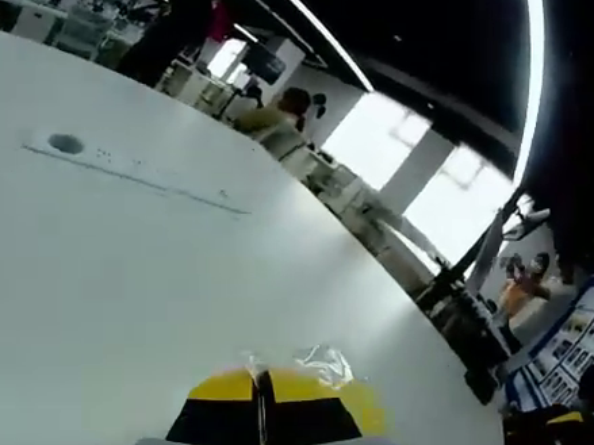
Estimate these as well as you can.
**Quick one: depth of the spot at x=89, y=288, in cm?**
12.6 cm.

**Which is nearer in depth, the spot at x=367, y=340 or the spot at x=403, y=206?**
The spot at x=367, y=340.

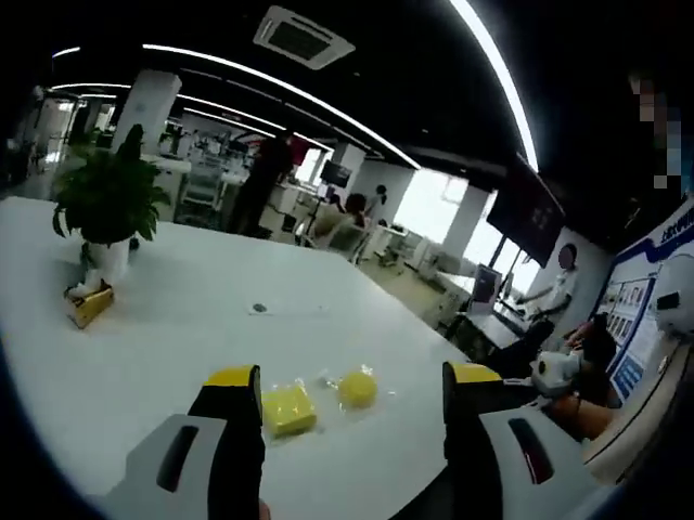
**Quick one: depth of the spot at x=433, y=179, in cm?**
535.5 cm.

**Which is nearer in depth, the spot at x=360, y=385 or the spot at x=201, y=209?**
The spot at x=360, y=385.

